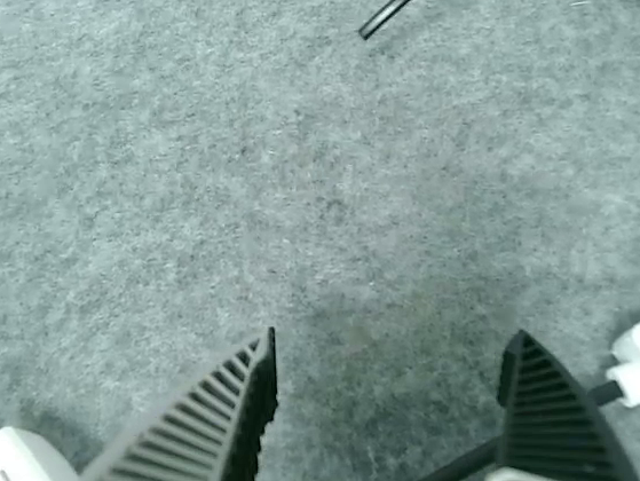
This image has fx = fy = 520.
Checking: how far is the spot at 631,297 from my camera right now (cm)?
The spot at 631,297 sits about 17.1 cm away.
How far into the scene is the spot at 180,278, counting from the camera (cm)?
The spot at 180,278 sits about 19.9 cm away.
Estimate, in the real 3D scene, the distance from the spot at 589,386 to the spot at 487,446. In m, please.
The distance is about 0.038 m.
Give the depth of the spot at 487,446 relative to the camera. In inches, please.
6.1 in, roughly.
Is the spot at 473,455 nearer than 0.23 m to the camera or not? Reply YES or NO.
YES.
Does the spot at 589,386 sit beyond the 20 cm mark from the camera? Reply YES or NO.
NO.
